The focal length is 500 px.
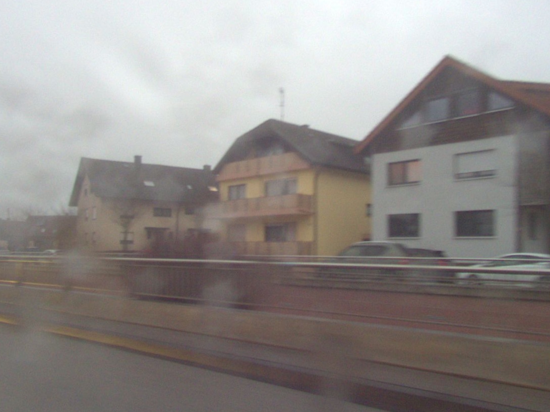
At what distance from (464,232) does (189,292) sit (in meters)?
18.8

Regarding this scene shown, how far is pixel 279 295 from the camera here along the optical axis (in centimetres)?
651

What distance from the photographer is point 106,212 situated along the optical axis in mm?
51121

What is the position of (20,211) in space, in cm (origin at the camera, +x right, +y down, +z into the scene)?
(-1750, 38, 3378)

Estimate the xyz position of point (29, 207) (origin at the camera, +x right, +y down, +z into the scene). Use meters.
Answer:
(-17.34, 0.11, 34.80)

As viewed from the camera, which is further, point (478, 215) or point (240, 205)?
point (240, 205)

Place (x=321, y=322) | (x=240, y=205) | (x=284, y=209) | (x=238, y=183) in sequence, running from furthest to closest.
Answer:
(x=238, y=183), (x=240, y=205), (x=284, y=209), (x=321, y=322)

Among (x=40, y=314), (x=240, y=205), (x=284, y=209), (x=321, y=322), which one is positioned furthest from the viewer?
(x=240, y=205)

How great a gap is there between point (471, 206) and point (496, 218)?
128 cm

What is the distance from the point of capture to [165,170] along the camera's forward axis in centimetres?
6039

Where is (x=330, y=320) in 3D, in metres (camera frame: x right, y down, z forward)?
(1.71, 3.43, 15.40)

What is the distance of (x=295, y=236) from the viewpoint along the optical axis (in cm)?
3174

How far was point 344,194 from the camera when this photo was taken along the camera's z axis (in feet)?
108

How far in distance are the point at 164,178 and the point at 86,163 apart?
8.76 metres

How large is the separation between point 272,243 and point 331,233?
383cm

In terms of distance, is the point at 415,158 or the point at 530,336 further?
the point at 415,158

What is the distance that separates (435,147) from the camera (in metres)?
25.5

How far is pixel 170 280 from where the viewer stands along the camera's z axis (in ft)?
26.7

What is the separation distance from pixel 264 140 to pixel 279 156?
86.5 inches

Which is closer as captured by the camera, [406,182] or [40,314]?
[40,314]

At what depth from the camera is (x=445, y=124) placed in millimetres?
25242

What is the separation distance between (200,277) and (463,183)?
18933 mm

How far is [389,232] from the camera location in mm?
27171
